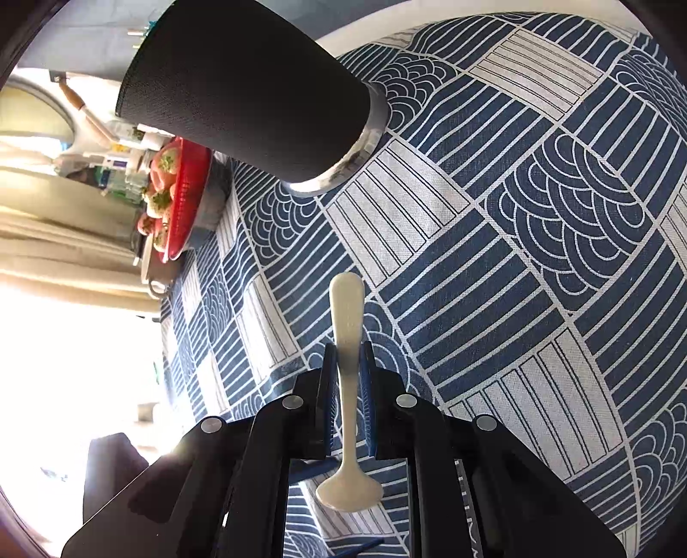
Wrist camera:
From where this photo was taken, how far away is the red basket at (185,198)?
It's 238 mm away.

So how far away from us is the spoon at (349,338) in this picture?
The depth is 119 mm.

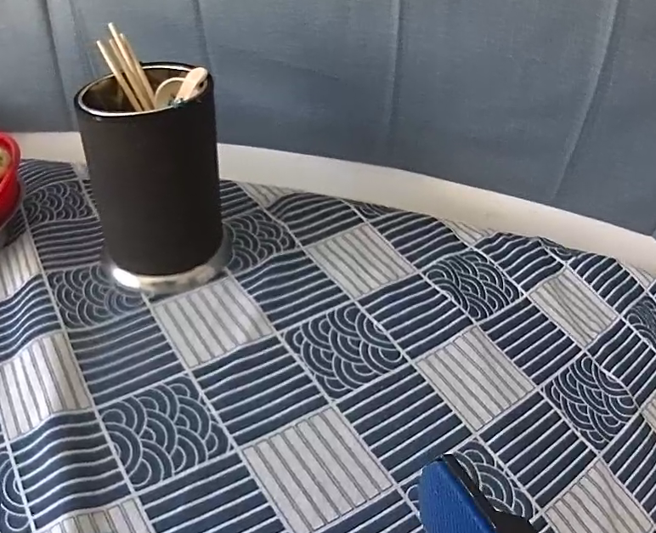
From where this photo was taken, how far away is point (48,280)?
It's 407 mm away.

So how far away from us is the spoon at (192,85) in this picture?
The depth is 372 mm.

